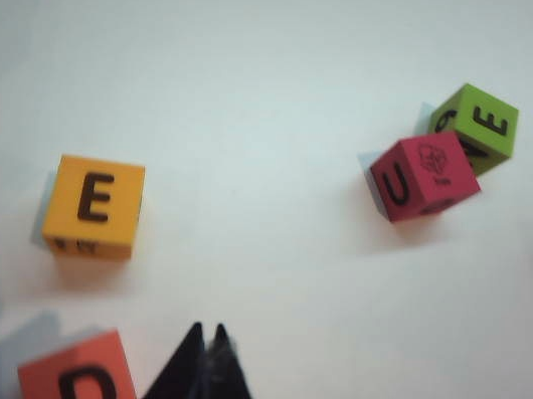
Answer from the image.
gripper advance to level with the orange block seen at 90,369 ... 8.8 cm
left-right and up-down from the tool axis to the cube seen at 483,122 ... 19.4 cm right; 7.5 cm down
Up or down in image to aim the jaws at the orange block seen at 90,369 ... down
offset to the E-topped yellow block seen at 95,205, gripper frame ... 8.6 cm left; 7.7 cm down; 15.9 cm forward
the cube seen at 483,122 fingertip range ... 34.6 cm
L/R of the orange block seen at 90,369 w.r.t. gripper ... left
